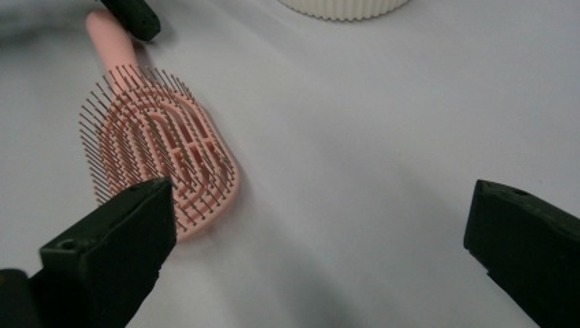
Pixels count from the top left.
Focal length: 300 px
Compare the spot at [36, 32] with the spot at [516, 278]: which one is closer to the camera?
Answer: The spot at [516, 278].
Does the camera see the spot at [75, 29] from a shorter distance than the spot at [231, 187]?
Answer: No.
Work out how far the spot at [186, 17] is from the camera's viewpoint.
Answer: Approx. 27.6 cm.
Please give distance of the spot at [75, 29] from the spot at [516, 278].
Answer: Approx. 37.1 cm.
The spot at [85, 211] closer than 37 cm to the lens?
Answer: Yes.
